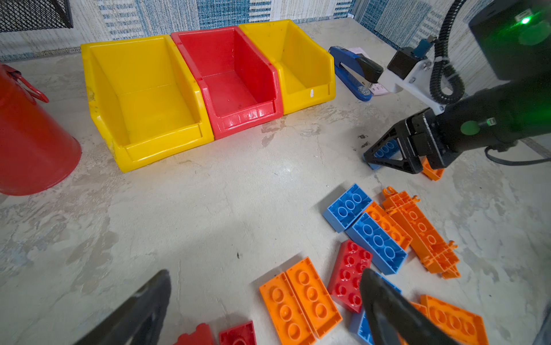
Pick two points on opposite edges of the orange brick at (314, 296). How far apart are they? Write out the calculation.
Actual size ≈ 3.3 cm
Edges: (300, 305), (326, 290)
Size in the image = √((326 - 300)² + (305 - 290)²) = 30 px
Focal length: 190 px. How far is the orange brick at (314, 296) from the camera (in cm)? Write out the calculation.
Distance from the camera = focal length × actual size / size in the image = 190 × 3.3 / 30 = 20.9 cm
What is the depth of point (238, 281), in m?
0.215
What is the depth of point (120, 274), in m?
0.204
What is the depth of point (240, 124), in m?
0.291
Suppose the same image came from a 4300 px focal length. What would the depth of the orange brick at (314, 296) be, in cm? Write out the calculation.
Distance from the camera = focal length × actual size / size in the image = 4300 × 3.3 / 30 = 473.0 cm
